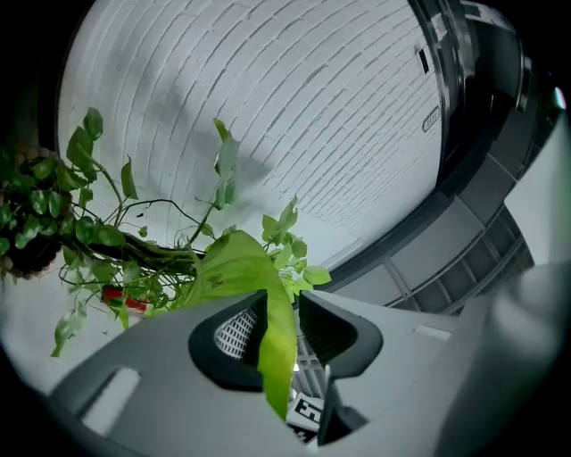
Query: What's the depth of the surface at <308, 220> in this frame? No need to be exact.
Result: 98 cm.
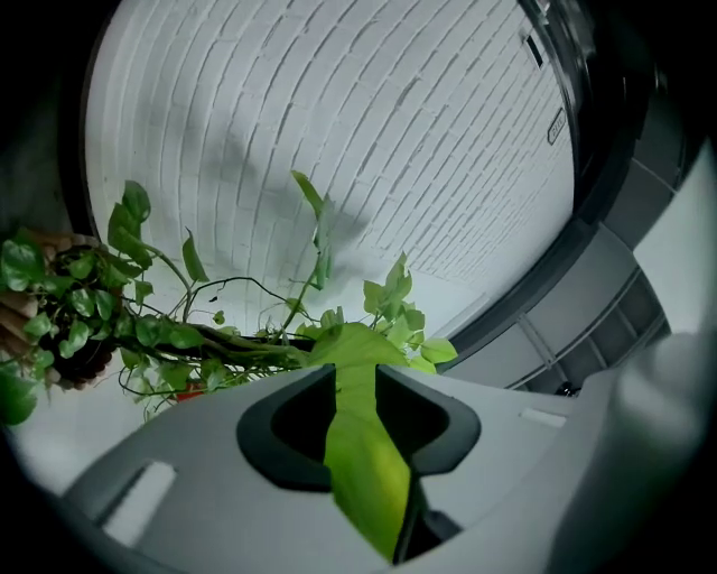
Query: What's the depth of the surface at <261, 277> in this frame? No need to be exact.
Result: 62 cm.
